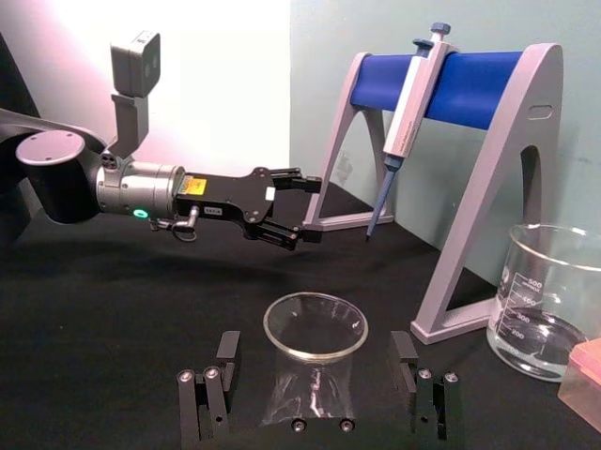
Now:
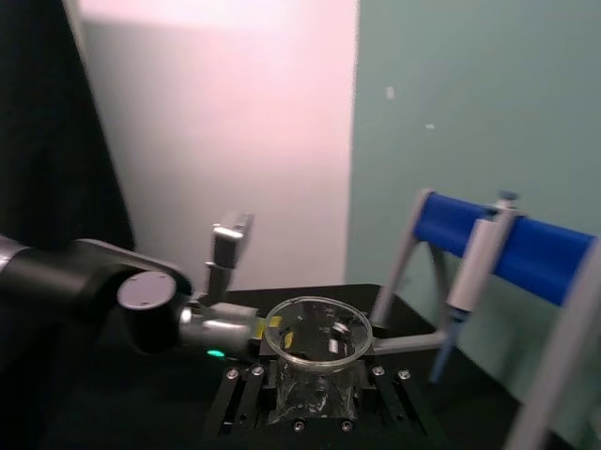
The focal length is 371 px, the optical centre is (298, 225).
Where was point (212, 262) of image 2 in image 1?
[114, 91]
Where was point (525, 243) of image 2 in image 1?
[456, 77]
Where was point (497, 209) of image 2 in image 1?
[429, 42]
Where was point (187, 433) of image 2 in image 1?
[120, 304]
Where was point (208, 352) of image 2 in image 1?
[133, 212]
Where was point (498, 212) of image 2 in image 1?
[430, 46]
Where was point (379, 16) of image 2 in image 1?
out of view
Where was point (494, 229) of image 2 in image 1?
[426, 64]
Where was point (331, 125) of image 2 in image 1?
[265, 12]
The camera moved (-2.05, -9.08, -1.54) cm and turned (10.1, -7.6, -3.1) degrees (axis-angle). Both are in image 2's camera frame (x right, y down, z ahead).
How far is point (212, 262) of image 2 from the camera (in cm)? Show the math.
Match in image 1: (114, 91)
Lens distortion: small
With the camera's turn undone = (114, 91) rotated by (-10.1, 7.6, 3.1) degrees = (184, 159)
Shift in y = 159 − 262 = -103 px
Pixels from centre = 159 − 225 = -66 px
Depth = (focal length × move down − pixels from centre × move ahead) ÷ shift = (371 × (-9.08) − (-66) × (-1.54)) ÷ (-103) = (-3368.68 − 101.64) ÷ (-103) = -3470.32 ÷ (-103) = 33.7 cm
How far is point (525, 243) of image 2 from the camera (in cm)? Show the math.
Match in image 1: (456, 77)
Lens distortion: small
With the camera's turn undone = (456, 77) rotated by (-10.1, 7.6, 3.1) degrees = (514, 151)
Shift in y = 151 − 243 = -92 px
Pixels from centre = 151 − 225 = -74 px
Depth = (focal length × move down − pixels from centre × move ahead) ÷ shift = (371 × (-9.08) − (-74) × (-1.54)) ÷ (-92) = (-3368.68 − 113.96) ÷ (-92) = -3482.64 ÷ (-92) = 37.9 cm
